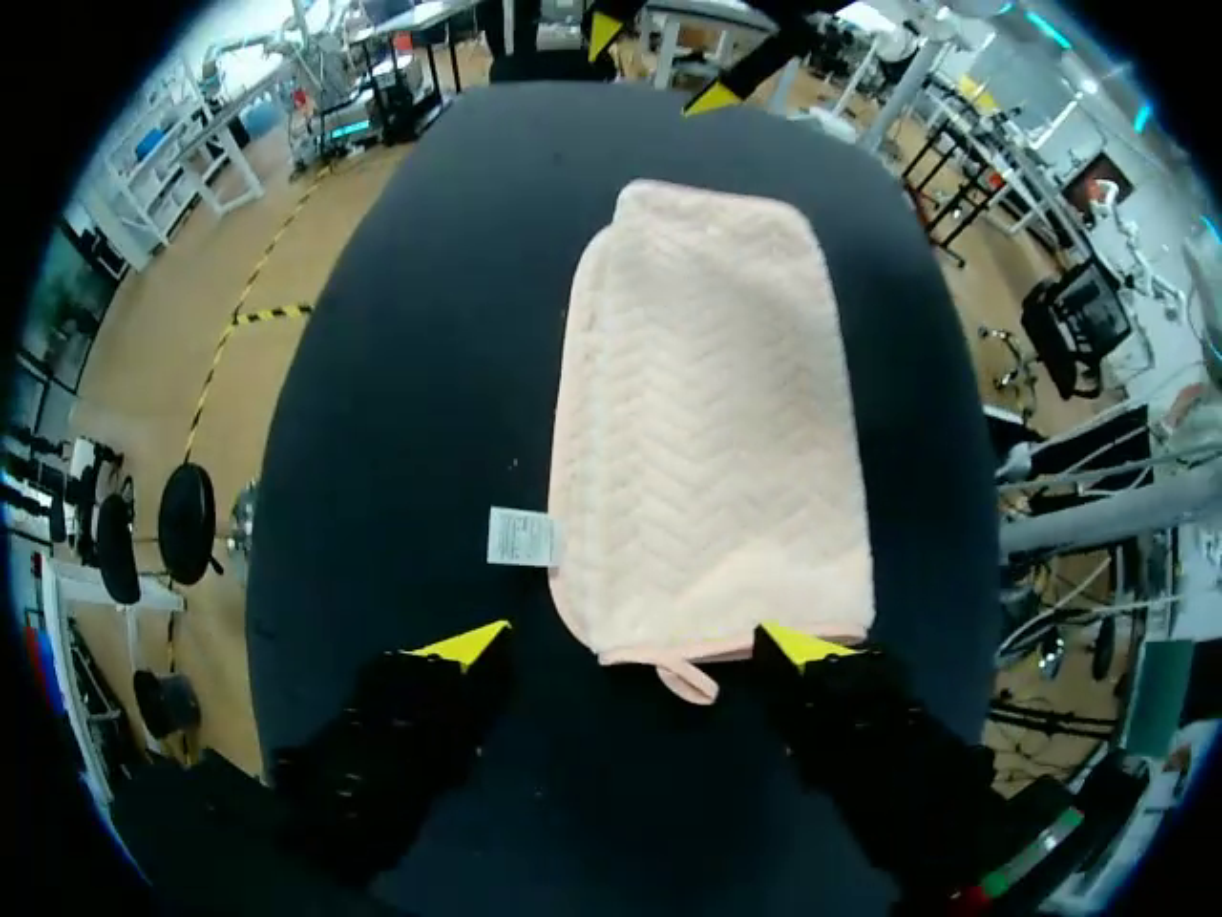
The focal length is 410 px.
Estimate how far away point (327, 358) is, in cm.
24.2
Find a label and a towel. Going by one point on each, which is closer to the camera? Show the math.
Label: at (518, 539), depth ≈ 21.9 cm
Towel: at (707, 421), depth ≈ 24.3 cm
Depths: 21.9 < 24.3
Answer: label
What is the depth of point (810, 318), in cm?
26.7
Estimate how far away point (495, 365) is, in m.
0.254
